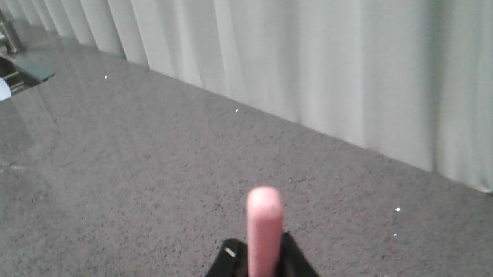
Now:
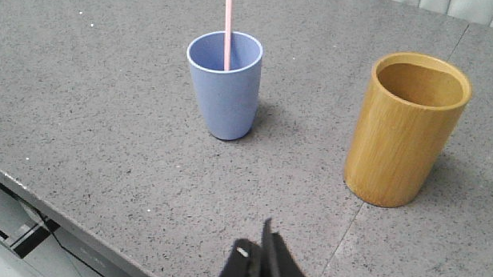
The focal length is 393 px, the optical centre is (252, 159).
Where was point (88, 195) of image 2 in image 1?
out of view
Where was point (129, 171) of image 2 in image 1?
out of view
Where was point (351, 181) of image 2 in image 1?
out of view
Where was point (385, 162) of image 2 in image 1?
out of view
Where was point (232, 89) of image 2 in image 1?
out of view
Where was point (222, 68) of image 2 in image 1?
out of view
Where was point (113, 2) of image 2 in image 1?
[160, 200]
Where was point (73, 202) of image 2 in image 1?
out of view
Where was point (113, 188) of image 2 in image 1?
out of view
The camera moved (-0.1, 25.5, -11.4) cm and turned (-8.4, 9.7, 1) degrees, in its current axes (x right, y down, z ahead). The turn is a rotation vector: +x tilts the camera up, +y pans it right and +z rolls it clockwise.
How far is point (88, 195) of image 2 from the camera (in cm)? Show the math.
Match in image 1: out of view, so can't triangulate
Estimated depth ≈ 41.0 cm
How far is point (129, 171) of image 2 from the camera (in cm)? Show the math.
Match in image 1: out of view, so can't triangulate
Estimated depth ≈ 43.2 cm
